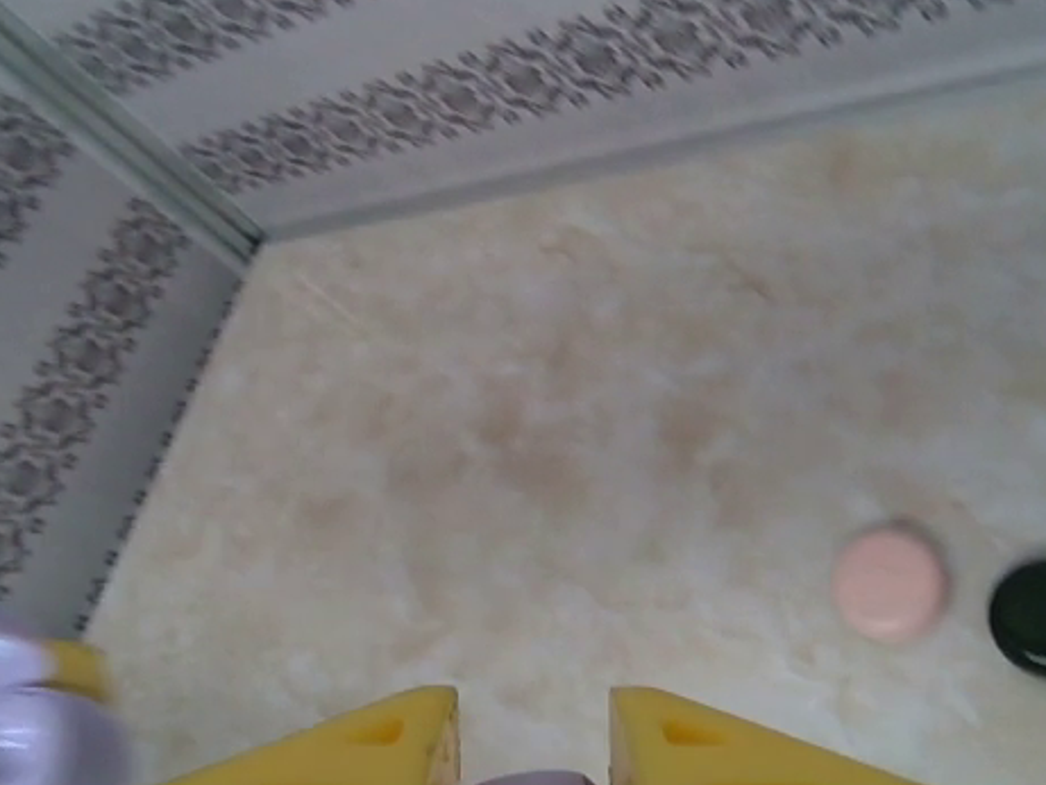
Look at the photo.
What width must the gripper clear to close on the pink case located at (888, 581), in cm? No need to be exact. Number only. 5
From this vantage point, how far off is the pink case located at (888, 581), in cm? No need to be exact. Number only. 39
